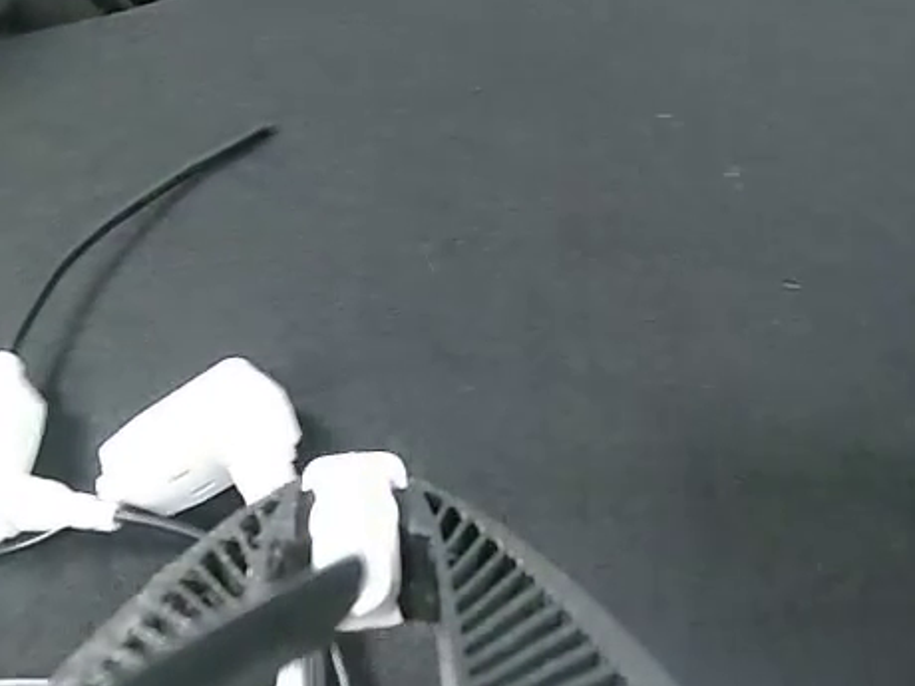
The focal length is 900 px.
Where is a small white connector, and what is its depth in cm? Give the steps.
Pixel: (227, 428)
Edges: (117, 502), (288, 401)
Apparent size = sqrt((288 - 117)^2 + (502 - 401)^2) = 199 px
Physical size ≈ 5.6 cm
Depth = focal length * physical size / apparent size = 900 * 5.6 / 199 = 25.3 cm
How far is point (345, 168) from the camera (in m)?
0.314
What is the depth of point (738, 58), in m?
0.305
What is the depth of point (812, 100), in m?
0.291
